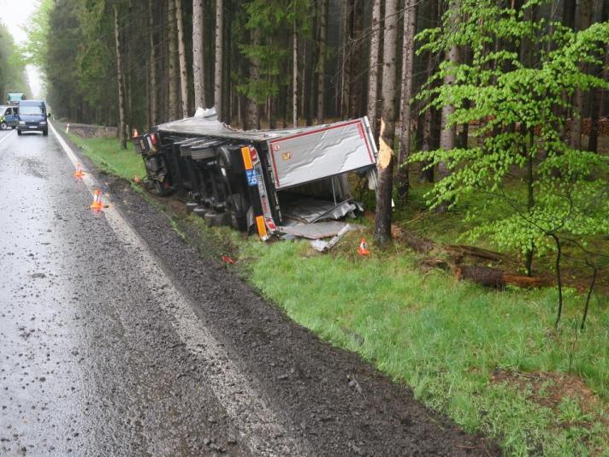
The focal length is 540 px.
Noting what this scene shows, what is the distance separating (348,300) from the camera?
21.4 feet

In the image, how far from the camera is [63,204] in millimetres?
11424

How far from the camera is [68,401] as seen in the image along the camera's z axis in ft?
12.9

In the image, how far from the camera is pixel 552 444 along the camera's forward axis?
12.2 ft

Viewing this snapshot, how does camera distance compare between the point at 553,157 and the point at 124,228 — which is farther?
the point at 124,228

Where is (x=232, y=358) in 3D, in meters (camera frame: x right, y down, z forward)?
(-0.64, 1.15, 4.76)

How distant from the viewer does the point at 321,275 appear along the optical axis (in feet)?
24.1

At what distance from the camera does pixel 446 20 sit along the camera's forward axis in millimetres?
6901

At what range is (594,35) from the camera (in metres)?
5.37

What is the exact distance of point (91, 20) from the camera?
97.8 ft

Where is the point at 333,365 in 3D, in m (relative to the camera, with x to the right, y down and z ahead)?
(0.25, 1.21, 4.78)

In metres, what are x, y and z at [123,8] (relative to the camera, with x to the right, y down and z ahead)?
(-9.38, -11.39, 27.40)

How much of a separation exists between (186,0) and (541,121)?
2295cm

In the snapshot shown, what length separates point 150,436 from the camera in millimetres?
3550

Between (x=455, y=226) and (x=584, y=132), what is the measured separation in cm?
1607

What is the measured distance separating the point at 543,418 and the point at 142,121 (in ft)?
118

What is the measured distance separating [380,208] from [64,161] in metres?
15.3

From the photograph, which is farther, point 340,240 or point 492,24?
point 340,240

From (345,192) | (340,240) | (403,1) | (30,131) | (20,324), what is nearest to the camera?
(20,324)

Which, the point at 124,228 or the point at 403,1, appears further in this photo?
the point at 403,1

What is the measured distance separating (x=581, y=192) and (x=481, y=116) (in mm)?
1369

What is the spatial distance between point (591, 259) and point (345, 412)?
5987 millimetres

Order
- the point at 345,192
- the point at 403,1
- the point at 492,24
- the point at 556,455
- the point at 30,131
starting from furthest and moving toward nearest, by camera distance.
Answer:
the point at 30,131 → the point at 403,1 → the point at 345,192 → the point at 492,24 → the point at 556,455
